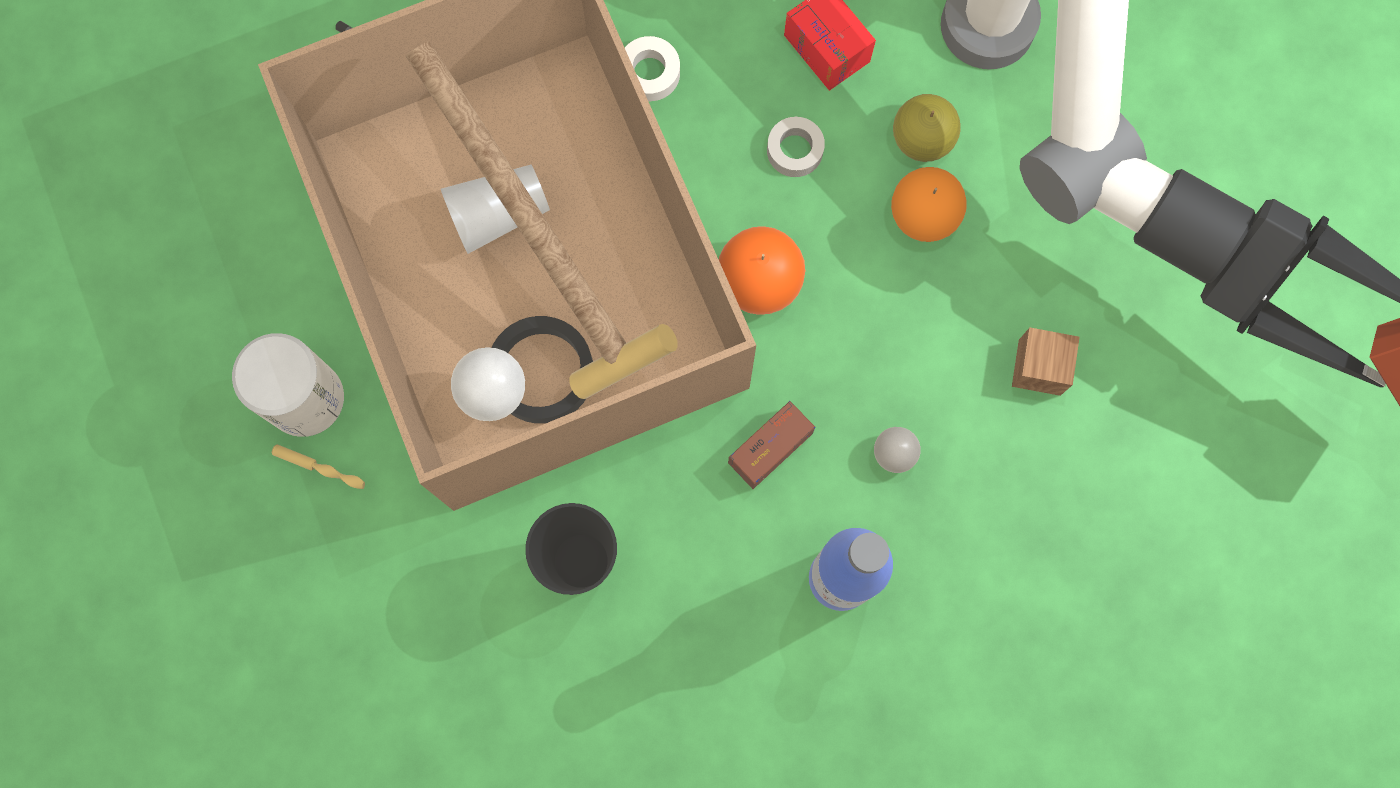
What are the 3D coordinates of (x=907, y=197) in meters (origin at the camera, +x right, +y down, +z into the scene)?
(0.194, -0.184, 1.370)

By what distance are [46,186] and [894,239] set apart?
82.9 centimetres

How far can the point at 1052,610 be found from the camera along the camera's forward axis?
1.348m

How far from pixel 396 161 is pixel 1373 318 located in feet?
3.135

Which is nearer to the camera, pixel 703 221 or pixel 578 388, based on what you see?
pixel 578 388

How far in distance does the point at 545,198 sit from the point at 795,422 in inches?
12.39

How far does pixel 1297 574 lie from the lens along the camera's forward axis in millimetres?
1355

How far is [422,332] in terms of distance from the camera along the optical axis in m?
1.399

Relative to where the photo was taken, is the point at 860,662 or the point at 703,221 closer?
the point at 860,662

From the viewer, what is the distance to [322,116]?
1.399 metres

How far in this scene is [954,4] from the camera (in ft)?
4.711

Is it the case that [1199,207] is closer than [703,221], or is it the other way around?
[1199,207]

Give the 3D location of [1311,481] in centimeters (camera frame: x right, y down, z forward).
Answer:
(57.2, 8.2, 137.3)

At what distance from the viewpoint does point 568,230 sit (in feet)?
4.661

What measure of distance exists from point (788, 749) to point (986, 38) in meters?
0.704

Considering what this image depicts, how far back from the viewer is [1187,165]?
143.8 cm

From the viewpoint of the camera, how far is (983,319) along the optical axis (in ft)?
4.611
